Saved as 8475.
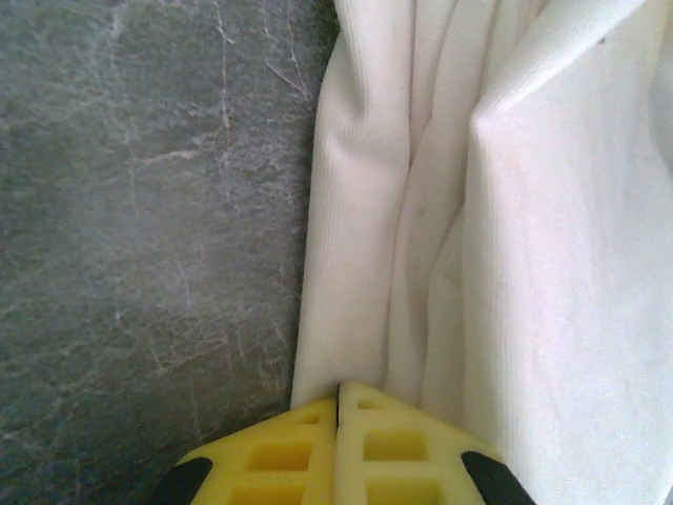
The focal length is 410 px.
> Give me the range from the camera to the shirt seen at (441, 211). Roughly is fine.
10 cm
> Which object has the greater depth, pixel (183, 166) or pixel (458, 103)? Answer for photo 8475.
Pixel (458, 103)
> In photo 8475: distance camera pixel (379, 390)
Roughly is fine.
9 cm
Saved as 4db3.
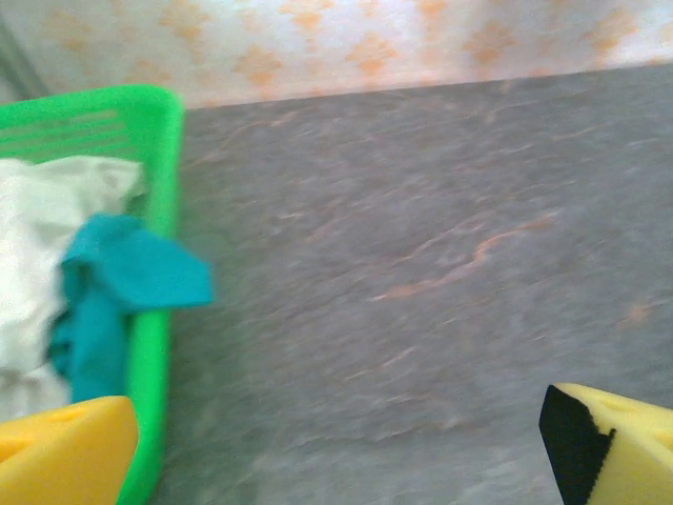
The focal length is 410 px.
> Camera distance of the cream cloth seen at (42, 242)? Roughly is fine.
24 cm
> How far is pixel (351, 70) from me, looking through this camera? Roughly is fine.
52 cm
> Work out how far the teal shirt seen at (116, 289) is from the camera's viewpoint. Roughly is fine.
20 cm
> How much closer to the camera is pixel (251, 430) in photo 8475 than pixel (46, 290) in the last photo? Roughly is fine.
15 cm
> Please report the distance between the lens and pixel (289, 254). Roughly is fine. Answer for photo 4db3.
35 cm
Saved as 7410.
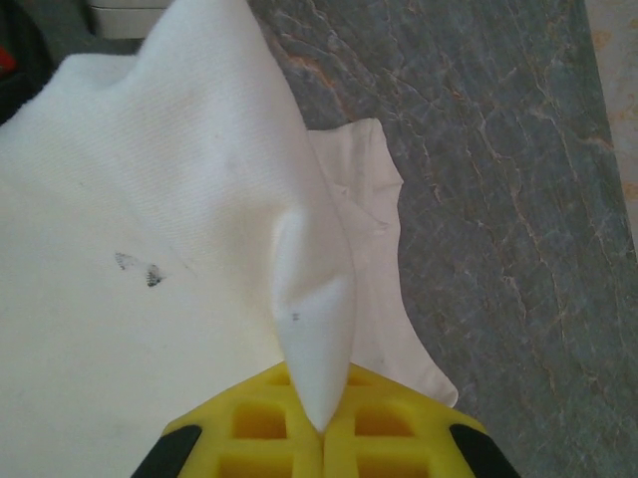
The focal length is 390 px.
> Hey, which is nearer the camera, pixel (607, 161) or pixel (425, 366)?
Pixel (425, 366)
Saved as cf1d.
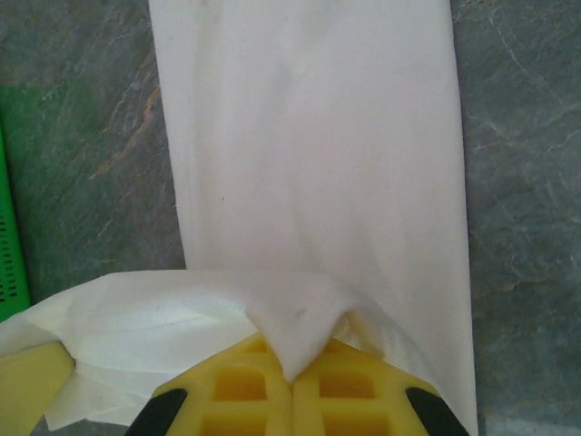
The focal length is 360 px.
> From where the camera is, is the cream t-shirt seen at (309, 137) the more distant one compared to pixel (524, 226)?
Yes
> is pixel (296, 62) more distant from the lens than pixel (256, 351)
Yes
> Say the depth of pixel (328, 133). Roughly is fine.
20 cm
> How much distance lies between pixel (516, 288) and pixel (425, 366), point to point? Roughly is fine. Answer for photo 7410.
10 cm
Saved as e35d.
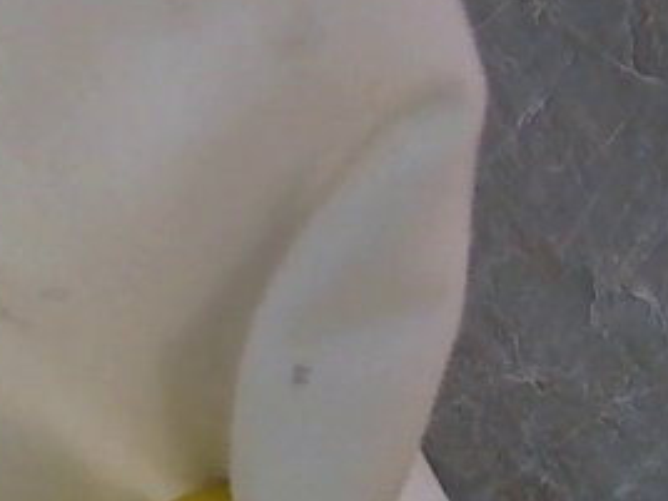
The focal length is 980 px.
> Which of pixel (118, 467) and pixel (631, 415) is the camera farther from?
Pixel (631, 415)
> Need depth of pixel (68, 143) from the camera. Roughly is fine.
12 cm
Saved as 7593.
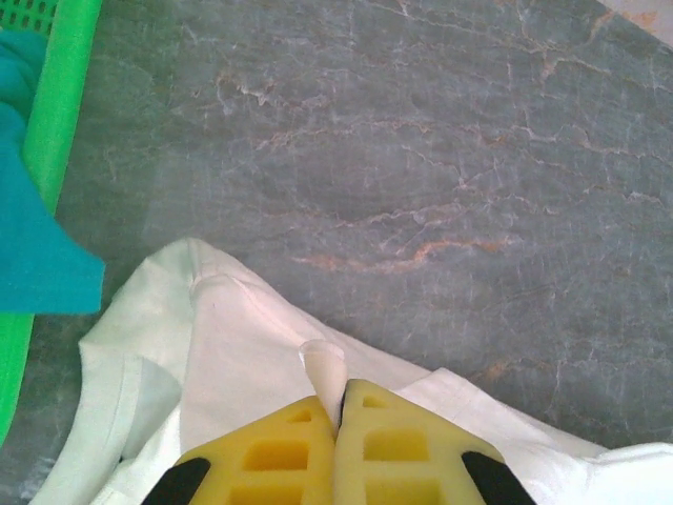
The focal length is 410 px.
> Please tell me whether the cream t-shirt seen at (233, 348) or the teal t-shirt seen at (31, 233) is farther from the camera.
The cream t-shirt
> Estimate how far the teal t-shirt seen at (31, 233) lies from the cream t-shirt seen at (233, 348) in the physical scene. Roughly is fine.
13 cm
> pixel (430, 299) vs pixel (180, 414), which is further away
Pixel (430, 299)
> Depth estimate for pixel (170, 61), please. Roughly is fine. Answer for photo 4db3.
51 cm
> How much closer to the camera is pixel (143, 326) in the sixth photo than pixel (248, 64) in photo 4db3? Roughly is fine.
25 cm
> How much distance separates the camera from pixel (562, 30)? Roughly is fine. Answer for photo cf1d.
14 cm
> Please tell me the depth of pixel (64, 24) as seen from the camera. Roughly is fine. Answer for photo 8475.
5 cm
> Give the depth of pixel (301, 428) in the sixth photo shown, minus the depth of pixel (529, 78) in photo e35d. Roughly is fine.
-8 cm
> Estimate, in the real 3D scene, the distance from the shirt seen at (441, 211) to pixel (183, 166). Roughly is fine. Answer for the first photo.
6 cm
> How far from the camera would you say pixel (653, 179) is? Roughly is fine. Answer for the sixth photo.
38 cm
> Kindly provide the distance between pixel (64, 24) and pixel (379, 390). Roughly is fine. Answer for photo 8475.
9 cm
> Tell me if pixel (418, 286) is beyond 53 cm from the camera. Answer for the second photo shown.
No
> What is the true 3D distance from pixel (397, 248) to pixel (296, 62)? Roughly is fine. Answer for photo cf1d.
12 cm
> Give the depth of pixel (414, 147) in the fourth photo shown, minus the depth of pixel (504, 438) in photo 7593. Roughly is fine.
-12 cm
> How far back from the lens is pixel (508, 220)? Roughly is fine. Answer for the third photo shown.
30 cm
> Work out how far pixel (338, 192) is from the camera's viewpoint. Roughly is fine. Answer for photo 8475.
8 cm
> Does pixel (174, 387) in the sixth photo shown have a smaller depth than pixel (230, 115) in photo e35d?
No
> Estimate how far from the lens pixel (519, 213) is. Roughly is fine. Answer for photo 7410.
30 cm
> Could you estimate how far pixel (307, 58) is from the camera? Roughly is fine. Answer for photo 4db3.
51 cm
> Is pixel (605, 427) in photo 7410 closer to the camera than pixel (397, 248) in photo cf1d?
No
